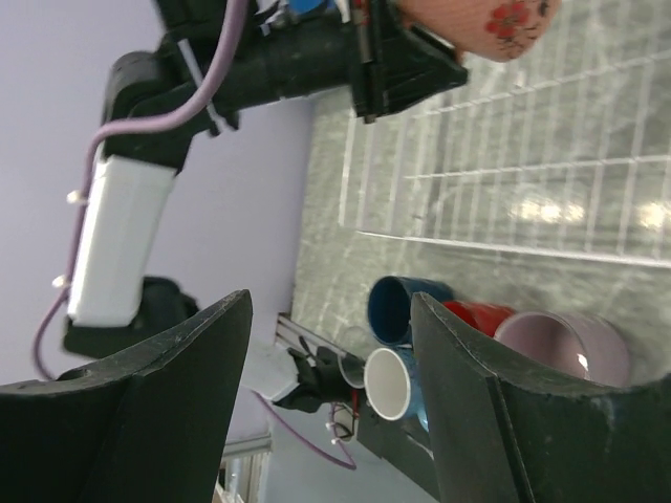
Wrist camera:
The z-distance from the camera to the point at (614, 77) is 40 centimetres.
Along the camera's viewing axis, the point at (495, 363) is 8 centimetres out.
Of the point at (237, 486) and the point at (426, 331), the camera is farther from the point at (237, 486).
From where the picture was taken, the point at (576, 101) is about 43 centimetres away.
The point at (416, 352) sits 13 centimetres from the camera.
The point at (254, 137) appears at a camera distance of 89 centimetres.
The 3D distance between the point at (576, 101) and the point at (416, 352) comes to 42 centimetres.
